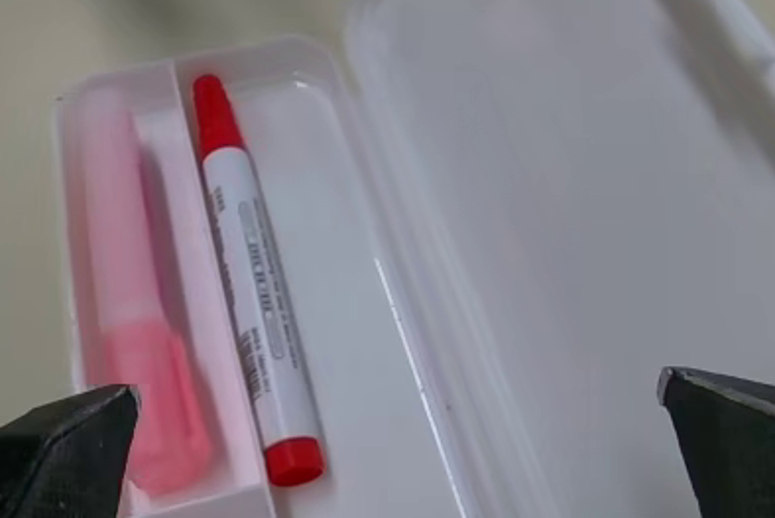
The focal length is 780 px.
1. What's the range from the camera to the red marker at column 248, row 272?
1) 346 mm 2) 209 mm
2
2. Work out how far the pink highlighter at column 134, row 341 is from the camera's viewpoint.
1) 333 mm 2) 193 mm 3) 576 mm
2
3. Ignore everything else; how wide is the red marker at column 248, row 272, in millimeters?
15 mm
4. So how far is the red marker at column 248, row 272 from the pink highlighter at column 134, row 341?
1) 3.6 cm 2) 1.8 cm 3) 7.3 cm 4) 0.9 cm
1
